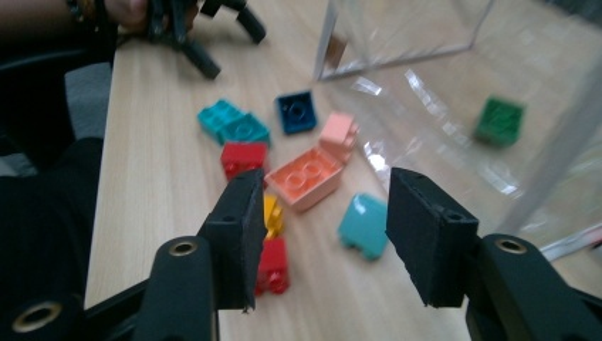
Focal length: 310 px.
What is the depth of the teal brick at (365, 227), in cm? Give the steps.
True size ≈ 3.5 cm
Edges: (356, 248), (379, 199)
Size in the image = √((379 - 356)² + (248 - 199)²) = 54 px
Depth = focal length × true size / size in the image = 310 × 3.5 / 54 = 20.1 cm
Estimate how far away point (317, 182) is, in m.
0.225
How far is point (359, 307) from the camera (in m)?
0.186
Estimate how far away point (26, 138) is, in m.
0.412
